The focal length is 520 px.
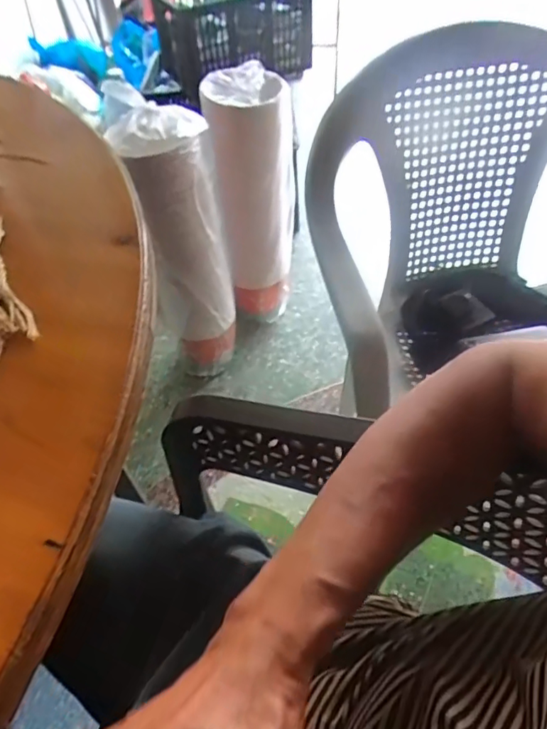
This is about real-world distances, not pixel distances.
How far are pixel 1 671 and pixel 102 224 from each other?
1.164 feet

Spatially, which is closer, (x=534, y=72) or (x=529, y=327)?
(x=534, y=72)

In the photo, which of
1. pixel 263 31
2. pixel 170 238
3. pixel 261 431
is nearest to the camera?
pixel 261 431

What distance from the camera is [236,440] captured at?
0.46 metres

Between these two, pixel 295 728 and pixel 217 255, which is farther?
pixel 217 255

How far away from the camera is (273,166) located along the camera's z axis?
3.589 ft

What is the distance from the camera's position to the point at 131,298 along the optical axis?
1.349 feet

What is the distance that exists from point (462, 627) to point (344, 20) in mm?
1740

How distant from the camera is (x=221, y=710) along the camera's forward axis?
0.21 metres

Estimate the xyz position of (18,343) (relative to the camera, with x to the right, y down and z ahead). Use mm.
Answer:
(-186, -15, 382)

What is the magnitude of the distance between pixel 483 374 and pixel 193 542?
11.86 inches

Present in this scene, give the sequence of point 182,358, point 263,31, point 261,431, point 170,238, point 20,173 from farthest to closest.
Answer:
1. point 263,31
2. point 182,358
3. point 170,238
4. point 20,173
5. point 261,431

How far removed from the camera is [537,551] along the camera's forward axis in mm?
417

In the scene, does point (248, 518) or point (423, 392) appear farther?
point (248, 518)

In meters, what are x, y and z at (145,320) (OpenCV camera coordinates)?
(-0.099, -0.034, 0.406)

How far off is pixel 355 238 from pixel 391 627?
72.6 centimetres

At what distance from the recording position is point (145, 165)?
0.89 metres

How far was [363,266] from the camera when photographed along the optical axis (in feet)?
3.29

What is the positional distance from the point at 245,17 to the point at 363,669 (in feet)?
5.08

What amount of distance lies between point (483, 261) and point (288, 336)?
59.2cm

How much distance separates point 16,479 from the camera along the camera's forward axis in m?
0.32

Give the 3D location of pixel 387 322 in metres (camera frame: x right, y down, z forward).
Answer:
(0.193, -0.070, 0.886)

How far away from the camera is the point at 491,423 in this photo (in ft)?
1.11
